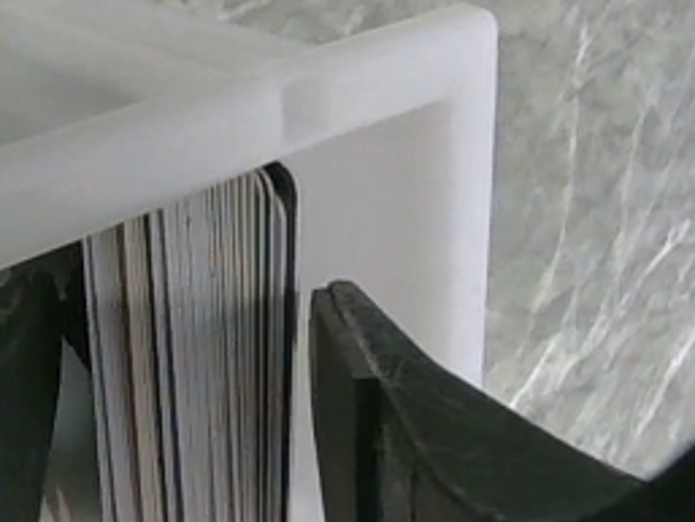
<question>The surface at x=28, y=182 is how far from the camera? Measure in mm. Leave out the unit.</question>
<answer>104</answer>
<question>is the surface at x=25, y=12 more distant from the lens than the surface at x=233, y=68
True or false?</question>
<answer>true</answer>
<question>Camera-to-surface at x=96, y=220 range? Measure in mm. Leave out the unit.</question>
<answer>111</answer>
